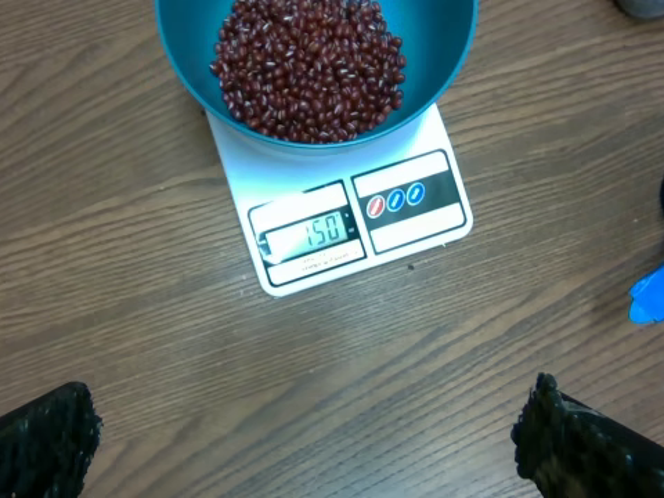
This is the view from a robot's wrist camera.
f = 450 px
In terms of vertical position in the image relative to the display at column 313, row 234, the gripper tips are further down.
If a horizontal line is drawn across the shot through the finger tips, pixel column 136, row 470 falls below it.
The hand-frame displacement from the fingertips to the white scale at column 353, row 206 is 2.5 centimetres right, 3.5 centimetres down and 21.5 centimetres forward.
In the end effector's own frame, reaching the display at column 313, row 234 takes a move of 0.2 centimetres left, 5.1 centimetres down and 20.6 centimetres forward.
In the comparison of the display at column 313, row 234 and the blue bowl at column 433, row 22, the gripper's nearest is the display.
